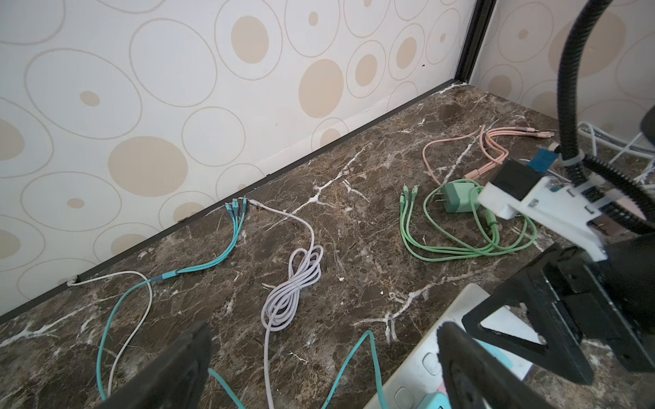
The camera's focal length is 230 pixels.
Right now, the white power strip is 19.3cm from the gripper tips.
